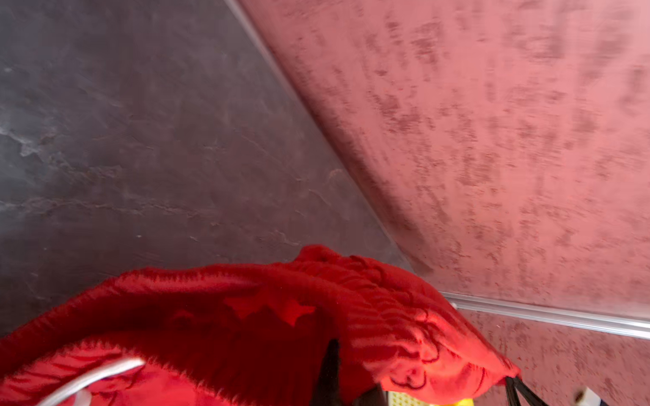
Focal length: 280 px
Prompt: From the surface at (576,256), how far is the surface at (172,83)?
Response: 68.1 cm

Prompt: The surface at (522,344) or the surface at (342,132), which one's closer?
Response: the surface at (342,132)

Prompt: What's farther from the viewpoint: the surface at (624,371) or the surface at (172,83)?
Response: the surface at (624,371)

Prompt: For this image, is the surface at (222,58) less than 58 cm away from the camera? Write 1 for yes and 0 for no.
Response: 1

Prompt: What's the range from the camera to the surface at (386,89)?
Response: 34.1 cm

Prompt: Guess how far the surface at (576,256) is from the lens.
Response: 50.5 cm

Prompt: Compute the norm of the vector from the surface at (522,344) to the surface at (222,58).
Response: 99.0 cm

